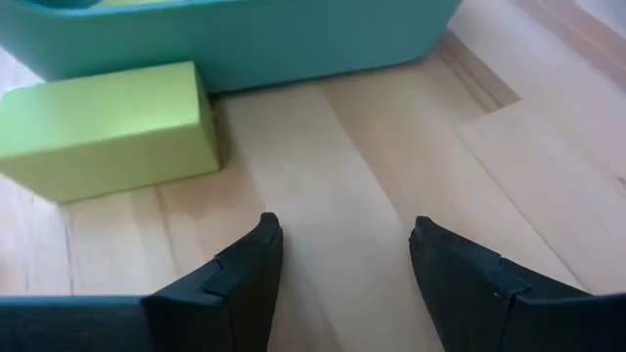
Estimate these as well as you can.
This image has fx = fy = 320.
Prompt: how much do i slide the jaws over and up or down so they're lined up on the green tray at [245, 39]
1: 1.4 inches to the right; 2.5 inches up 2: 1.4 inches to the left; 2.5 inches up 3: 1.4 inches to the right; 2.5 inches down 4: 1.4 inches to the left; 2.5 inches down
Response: 2

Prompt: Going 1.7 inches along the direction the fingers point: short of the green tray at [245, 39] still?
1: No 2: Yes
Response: 1

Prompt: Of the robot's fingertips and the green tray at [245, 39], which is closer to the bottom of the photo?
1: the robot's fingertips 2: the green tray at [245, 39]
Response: 1

